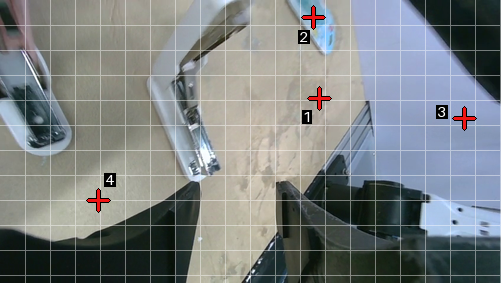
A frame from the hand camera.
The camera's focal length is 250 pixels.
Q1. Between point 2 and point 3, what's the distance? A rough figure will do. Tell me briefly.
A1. Straight-line distance, point 2 to point 3: 38 cm.

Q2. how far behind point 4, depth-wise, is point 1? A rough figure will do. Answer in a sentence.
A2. The camera's distance to point 1 is greater than its distance to point 4 by 25 cm.

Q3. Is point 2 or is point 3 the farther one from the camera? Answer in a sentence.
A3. Between point 2 and point 3, the more distant from the lens is point 3.

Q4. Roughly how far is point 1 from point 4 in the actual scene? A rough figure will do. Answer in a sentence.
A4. Point 1 and point 4 sit about 36 cm from each other.

